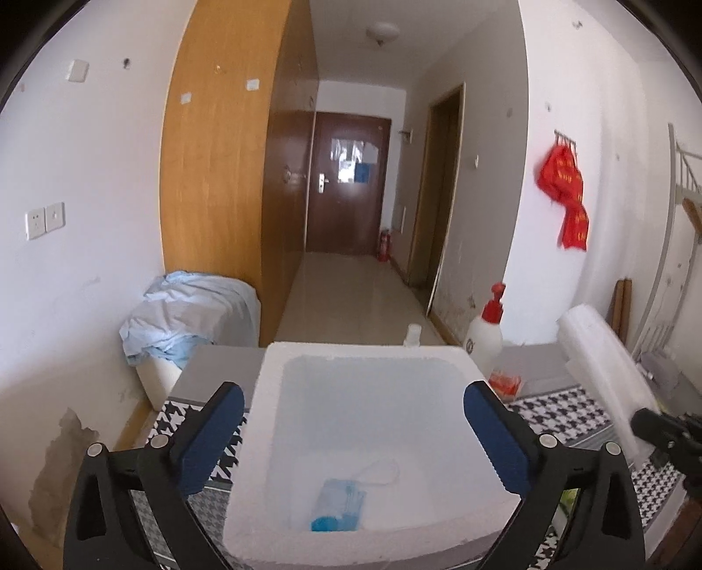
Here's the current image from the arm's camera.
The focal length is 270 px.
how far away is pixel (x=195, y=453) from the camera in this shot I'd say 0.07 m.
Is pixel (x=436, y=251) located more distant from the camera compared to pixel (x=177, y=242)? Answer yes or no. yes
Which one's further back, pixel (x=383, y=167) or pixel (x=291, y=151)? Pixel (x=383, y=167).
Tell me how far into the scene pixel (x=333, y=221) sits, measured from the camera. Pixel (x=333, y=221) sits about 3.63 m away.
